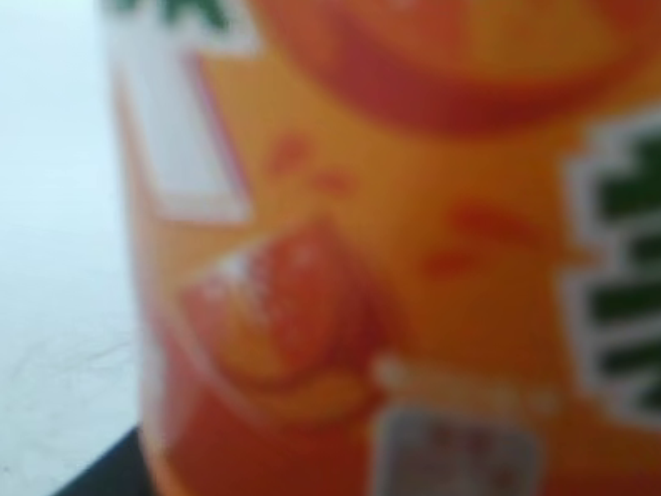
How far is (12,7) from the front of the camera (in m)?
0.39

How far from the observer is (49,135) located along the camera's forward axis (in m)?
0.30

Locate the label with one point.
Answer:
(460, 213)

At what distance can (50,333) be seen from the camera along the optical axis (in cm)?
22.5

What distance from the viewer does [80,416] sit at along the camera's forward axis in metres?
0.20

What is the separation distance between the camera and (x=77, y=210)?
0.880ft

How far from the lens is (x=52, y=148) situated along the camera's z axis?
29.5 cm

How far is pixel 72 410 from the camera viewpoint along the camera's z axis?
20.5cm
